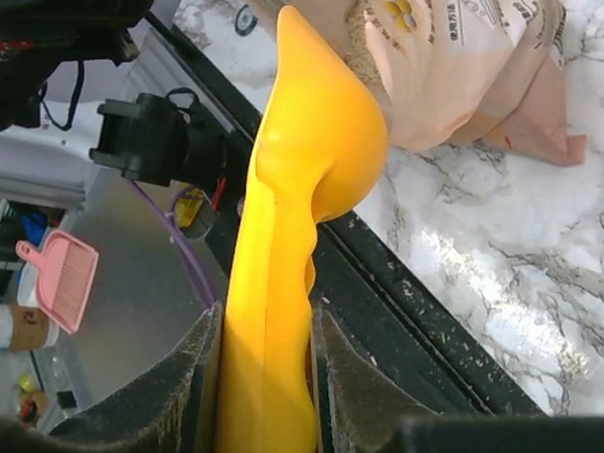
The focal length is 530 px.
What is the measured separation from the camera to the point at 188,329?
637mm

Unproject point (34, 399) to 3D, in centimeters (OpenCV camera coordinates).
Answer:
(-103.0, 66.5, 198.5)

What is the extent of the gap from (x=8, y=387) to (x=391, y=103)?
2536mm

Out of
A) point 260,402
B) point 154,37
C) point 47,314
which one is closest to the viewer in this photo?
point 260,402

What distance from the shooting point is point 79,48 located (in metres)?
0.312

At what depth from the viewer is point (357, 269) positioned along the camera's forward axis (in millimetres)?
488

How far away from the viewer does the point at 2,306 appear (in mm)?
825

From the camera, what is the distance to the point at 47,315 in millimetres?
867

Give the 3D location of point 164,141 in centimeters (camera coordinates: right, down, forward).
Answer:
(-13.8, -8.5, 53.3)

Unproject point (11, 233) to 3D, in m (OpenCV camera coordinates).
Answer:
(-1.414, 0.033, 2.542)

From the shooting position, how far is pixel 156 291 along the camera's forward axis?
69.4 cm

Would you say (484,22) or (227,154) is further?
(227,154)

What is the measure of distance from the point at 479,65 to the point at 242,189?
1.179 ft

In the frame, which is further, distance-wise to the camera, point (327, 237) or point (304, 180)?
point (327, 237)

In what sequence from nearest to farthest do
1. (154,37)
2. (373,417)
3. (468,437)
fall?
(468,437)
(373,417)
(154,37)

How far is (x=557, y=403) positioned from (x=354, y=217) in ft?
0.747

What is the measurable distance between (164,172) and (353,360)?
473 millimetres

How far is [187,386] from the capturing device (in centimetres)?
8.9

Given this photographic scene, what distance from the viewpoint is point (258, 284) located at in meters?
0.136

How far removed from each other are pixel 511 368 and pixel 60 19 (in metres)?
0.363

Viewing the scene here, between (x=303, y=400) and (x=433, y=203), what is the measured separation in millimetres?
347

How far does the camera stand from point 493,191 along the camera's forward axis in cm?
40.6

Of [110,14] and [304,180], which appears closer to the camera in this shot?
[304,180]
